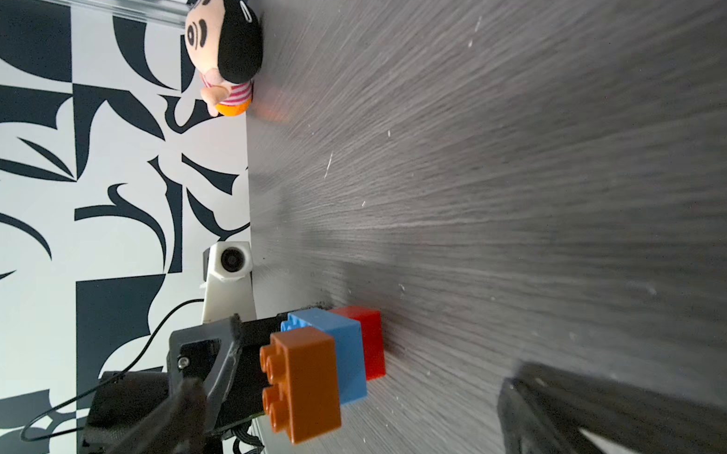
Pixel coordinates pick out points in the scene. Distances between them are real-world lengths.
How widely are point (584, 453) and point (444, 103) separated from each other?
10.3 cm

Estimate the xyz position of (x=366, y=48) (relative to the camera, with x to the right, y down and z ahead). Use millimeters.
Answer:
(1, -92, 169)

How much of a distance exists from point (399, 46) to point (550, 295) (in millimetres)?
115

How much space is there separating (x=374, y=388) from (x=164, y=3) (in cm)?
75.8

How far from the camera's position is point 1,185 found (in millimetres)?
513

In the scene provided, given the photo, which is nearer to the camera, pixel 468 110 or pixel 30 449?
pixel 468 110

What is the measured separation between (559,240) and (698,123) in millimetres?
34

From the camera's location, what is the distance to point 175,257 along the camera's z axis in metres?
0.622

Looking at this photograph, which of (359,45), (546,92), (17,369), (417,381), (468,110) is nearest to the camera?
(546,92)

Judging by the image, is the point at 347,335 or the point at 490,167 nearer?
the point at 490,167

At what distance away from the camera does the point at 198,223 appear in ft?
2.102

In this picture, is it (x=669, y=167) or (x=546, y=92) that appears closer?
(x=669, y=167)

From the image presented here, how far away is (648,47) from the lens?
0.064 meters

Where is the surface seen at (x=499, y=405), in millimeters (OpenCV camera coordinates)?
(41, 50, 96)

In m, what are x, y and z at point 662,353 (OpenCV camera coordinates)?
(0.061, 0.024, 0.065)

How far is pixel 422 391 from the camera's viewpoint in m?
0.139

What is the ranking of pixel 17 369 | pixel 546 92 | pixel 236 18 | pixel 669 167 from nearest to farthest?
pixel 669 167
pixel 546 92
pixel 236 18
pixel 17 369

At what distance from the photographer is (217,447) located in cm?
28.6

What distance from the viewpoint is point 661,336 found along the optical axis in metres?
0.065

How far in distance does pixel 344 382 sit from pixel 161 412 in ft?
0.246

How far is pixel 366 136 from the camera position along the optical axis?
174mm

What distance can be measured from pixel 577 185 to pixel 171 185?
2.297 feet

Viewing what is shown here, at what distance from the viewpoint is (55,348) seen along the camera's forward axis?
21.26 inches
